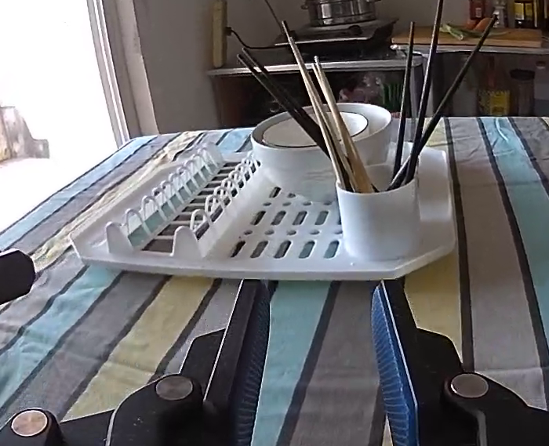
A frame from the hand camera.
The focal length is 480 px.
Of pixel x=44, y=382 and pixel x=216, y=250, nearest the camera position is pixel x=44, y=382.
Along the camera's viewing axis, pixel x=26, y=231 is 57.3 cm out.
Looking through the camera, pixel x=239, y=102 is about 172.7 cm away.
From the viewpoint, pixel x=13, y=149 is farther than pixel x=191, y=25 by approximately 198.0 cm.
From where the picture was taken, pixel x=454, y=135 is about 64.0 cm away.
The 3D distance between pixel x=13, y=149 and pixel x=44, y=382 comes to 374.6 cm.
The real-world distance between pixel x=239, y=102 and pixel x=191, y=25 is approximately 35.5 cm.
